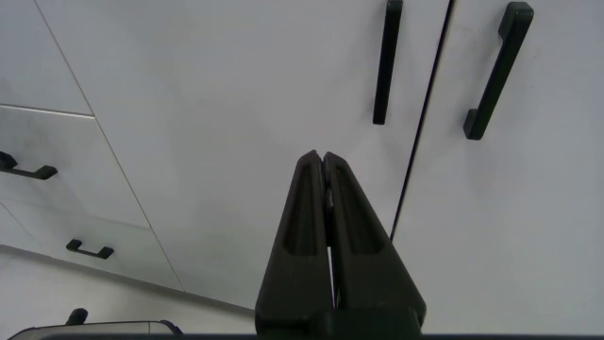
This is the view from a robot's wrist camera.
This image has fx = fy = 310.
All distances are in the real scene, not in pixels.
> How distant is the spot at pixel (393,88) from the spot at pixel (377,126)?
Approximately 4.0 centimetres
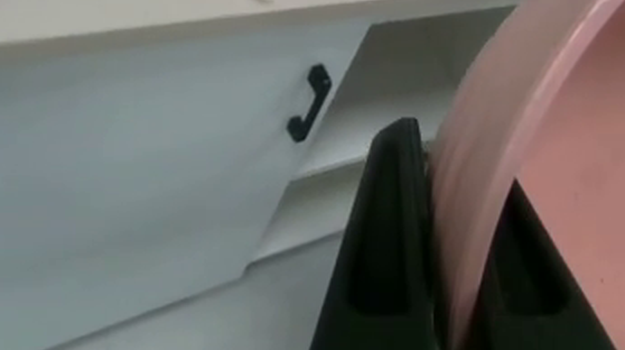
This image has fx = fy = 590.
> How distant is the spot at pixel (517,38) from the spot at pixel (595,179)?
Approximately 6.3 centimetres
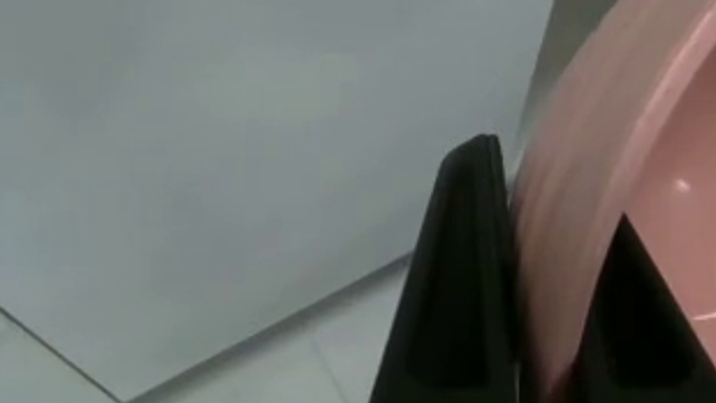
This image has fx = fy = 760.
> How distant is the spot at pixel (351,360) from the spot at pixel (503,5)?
Approximately 43.6 centimetres
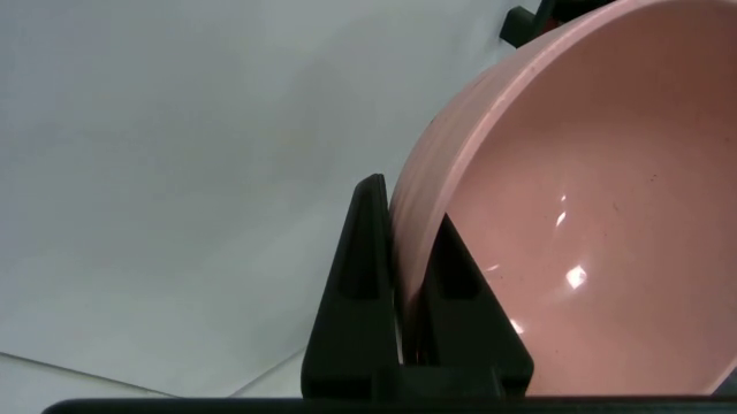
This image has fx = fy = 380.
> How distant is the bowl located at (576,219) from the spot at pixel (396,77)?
Approximately 12.5 centimetres
